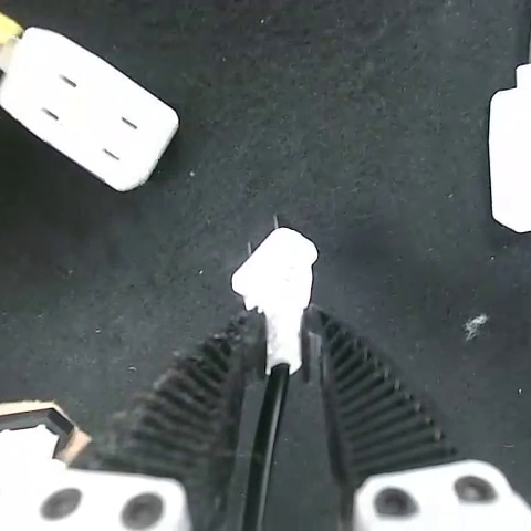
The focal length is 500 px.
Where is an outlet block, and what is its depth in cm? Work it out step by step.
Position in the image: (85, 105)
Edges: (54, 147), (111, 64)
Size in pixels = sqrt((111 - 54)^2 + (147 - 64)^2) = 101 px
True size: about 3.2 cm
Distance = focal length * true size / size in pixels = 500 * 3.2 / 101 = 15.8 cm
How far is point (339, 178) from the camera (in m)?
0.188
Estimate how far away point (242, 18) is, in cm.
16.8
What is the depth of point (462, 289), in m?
0.207
